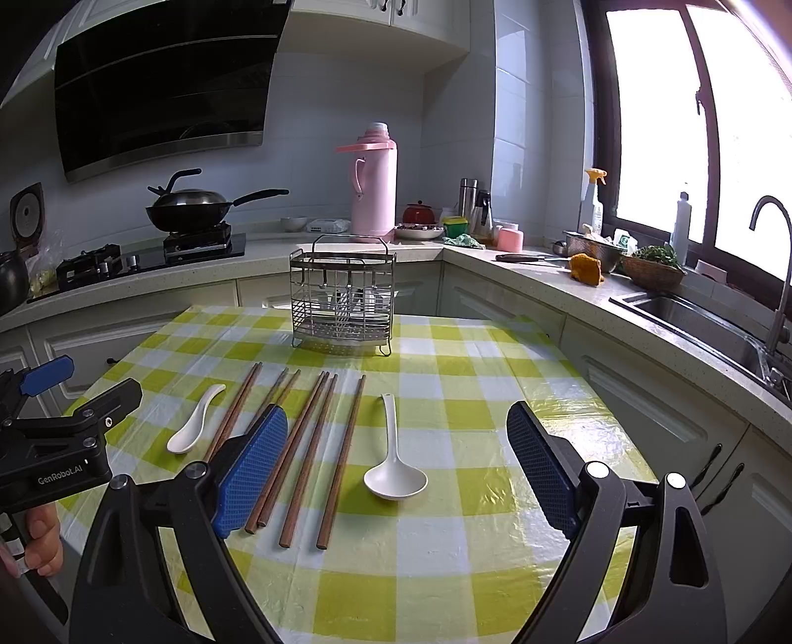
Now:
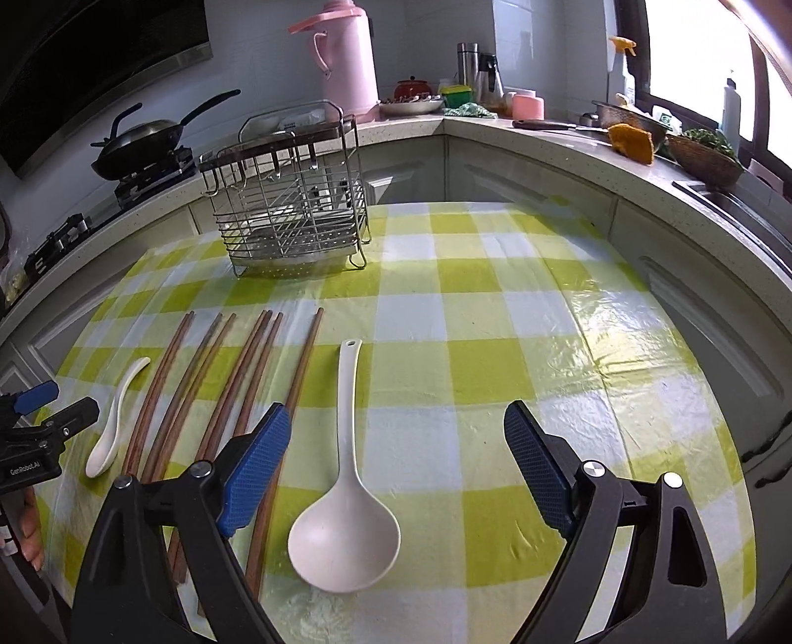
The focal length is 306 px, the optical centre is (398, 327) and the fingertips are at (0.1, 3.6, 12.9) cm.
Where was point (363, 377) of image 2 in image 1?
[395, 413]
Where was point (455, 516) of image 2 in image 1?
[452, 480]
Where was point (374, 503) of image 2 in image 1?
[409, 467]
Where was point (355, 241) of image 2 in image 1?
[387, 337]
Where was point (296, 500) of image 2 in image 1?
[358, 471]
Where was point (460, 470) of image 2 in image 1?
[453, 459]
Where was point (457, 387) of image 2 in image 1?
[450, 421]
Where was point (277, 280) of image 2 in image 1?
[327, 354]
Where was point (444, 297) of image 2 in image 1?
[440, 377]
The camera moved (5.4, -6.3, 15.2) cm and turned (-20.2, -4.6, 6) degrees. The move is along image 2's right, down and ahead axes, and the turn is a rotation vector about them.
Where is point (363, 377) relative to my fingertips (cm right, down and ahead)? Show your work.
In image 1: (395, 413)
Lens distortion: small
Without the rotation = (395, 413) rotated by (20.2, 4.6, -6) degrees = (423, 302)
Shift in y = 302 - 377 = -75 px
Pixels from centre = 302 - 327 = -25 px
Depth = (focal length · move down - pixels from centre · move ahead) / shift = (306 · (-6.3) - (-25) · 15.2) / (-75) = (-1927.8 - (-380)) / (-75) = -1547.8 / (-75) = 20.6 cm
Right of the camera = (x - centre x) · depth / focal length = (363 - 398) · 20.6 / 306 = -2.4 cm
Down from the camera = (y - centre y) · depth / focal length = (377 - 327) · 20.6 / 306 = 3.4 cm
Offset = (right, down, depth) - fingertips = (-2.4, 3.4, 20.6) - (0.1, 3.6, 12.9) = (-2.5, -0.2, 7.7) cm
Between the fingers? no
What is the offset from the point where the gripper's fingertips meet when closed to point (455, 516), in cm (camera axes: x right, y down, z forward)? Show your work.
In image 1: (452, 480)
Lens distortion: significant, but it mostly cancels in the depth
Without the rotation = (452, 480) rotated by (20.2, 4.6, -6) degrees = (480, 356)
Shift in y = 356 - 516 = -160 px
Pixels from centre = 356 - 327 = 29 px
Depth = (focal length · move down - pixels from centre · move ahead) / shift = (306 · (-6.3) - 29 · 15.2) / (-160) = (-1927.8 - 440.8) / (-160) = -2368.6 / (-160) = 14.8 cm
Right of the camera ≈ 3.3 cm
Down from the camera ≈ 10.8 cm
Offset = (right, down, depth) - fingertips = (3.3, 10.8, 14.8) - (0.1, 3.6, 12.9) = (3.2, 7.2, 1.9) cm
Between the fingers? no
